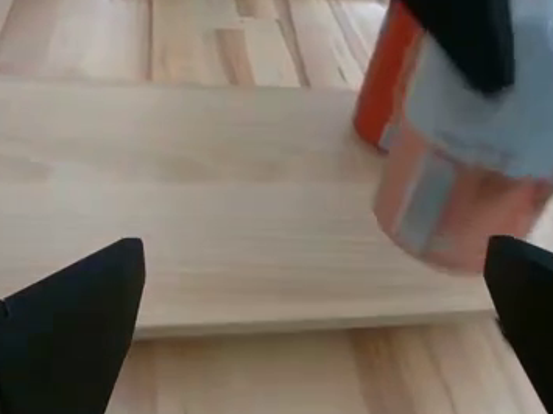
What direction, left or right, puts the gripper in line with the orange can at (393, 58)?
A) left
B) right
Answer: B) right
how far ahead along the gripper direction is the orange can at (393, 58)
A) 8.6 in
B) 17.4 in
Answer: A) 8.6 in
